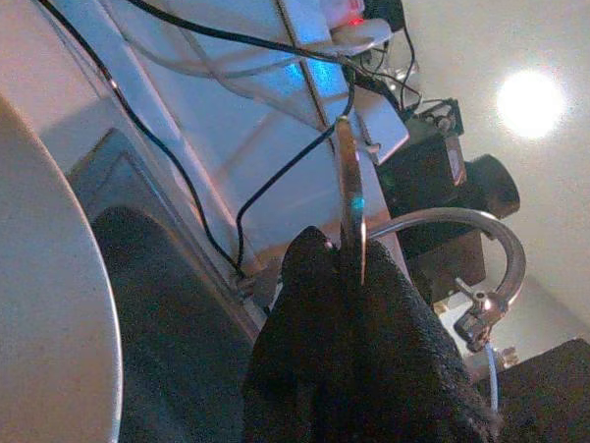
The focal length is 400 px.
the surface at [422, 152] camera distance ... 24.0 inches.
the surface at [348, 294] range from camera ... 2.9 inches.
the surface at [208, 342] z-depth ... 19.8 inches.
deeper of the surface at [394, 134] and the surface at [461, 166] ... The surface at [461, 166].
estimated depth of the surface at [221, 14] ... 15.4 inches.
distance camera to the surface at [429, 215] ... 18.9 inches.
